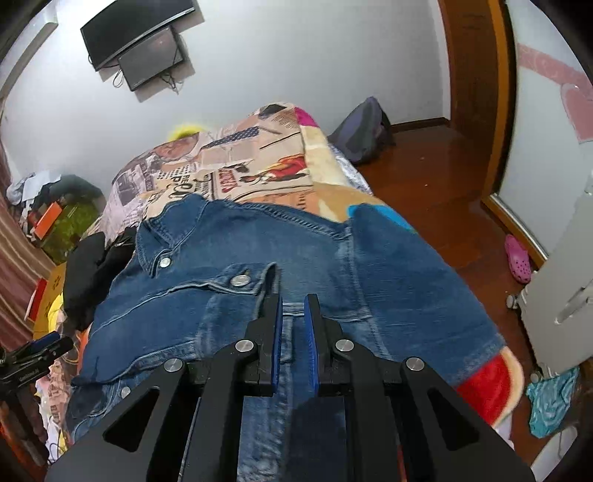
Can you tell how far the grey backpack @ <361, 130> is from the camera?
1.199 m
Which is farther out, point <331, 365> or the wooden floor @ <426, 185>?
The wooden floor @ <426, 185>
How far off is point <229, 92> from whoever took this picture?
1.148 m
Of point <171, 258> and point <447, 214>, which is a longer way from the camera?
Point <447, 214>
From this vantage point, how far off is point <193, 328>?
0.171 m
Relative to point <155, 208>, how far back does point <261, 139> sit?
0.218 m
Q: distance between the grey backpack @ <361, 130> and the wooden floor @ <426, 185>?
0.503 m
